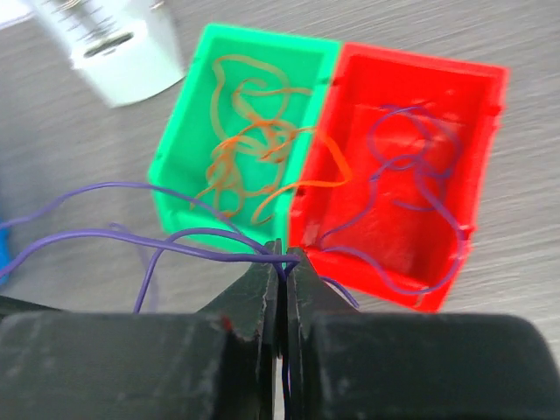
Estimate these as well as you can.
- Given the surface at (107, 129) and the surface at (556, 164), return the one farther from the camera.
= surface at (107, 129)
- Depth to the surface at (391, 281), please. In millimeters, please. Number only.
= 272
- What's the extra depth of the surface at (529, 59) beyond the surface at (479, 122)? In millimeters, please. Number only.
= 72
